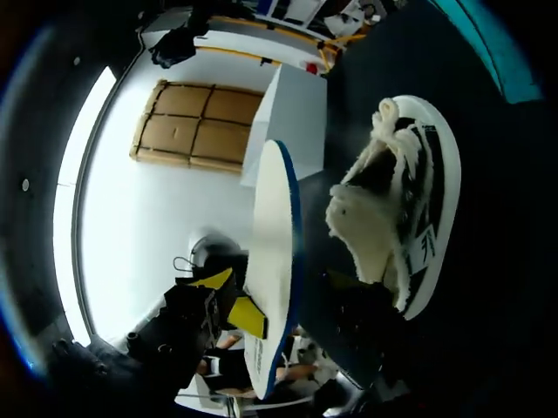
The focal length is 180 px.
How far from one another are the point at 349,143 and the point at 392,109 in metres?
0.190

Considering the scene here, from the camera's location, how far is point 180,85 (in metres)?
1.292

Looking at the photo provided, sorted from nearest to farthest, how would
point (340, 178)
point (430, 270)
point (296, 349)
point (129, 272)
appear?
1. point (430, 270)
2. point (340, 178)
3. point (129, 272)
4. point (296, 349)

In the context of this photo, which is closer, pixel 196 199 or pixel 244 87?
pixel 196 199

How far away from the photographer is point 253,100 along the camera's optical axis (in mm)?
1463

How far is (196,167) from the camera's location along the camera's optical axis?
4.598 feet

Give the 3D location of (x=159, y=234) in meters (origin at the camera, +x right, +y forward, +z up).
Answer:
(-1.013, 1.310, -0.243)

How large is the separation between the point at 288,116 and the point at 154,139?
142.1 centimetres

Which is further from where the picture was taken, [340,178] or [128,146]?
[128,146]

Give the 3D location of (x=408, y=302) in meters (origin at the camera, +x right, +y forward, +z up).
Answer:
(0.121, 0.122, -0.090)

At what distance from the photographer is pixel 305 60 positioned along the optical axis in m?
1.639

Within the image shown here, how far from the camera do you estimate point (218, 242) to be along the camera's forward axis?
28.2 centimetres

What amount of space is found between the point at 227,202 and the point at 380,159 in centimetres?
145.5

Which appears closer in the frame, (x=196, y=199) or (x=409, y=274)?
(x=409, y=274)

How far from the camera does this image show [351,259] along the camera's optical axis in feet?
0.876

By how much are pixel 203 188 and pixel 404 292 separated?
5.051ft

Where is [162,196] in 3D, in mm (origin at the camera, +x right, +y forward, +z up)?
(-987, 1342, 82)

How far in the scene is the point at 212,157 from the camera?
4.456 feet

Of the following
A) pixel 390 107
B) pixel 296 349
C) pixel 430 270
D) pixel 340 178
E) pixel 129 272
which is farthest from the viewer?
pixel 296 349

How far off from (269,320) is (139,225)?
1.663 metres

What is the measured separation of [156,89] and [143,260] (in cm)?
160.7

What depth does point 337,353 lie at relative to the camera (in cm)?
22.6

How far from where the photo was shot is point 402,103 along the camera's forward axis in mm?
137
